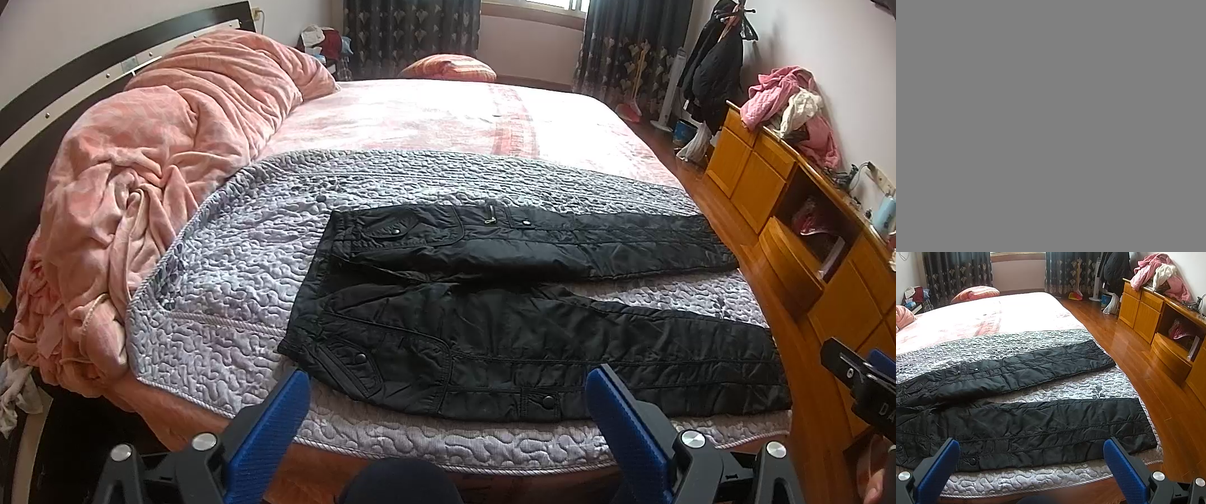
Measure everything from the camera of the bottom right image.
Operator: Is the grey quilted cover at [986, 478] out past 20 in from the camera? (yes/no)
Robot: no
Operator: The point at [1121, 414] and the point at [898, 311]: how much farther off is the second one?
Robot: ~21.7 in
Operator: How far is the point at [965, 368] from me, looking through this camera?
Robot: ~22.0 in
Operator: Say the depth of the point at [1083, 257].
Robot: ~112.7 in
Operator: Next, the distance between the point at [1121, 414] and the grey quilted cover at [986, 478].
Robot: ~15.0 in
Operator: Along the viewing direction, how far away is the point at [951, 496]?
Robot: ~10.9 in
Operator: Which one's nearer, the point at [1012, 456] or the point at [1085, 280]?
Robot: the point at [1012, 456]
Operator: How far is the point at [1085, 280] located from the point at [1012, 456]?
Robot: ~144.2 in
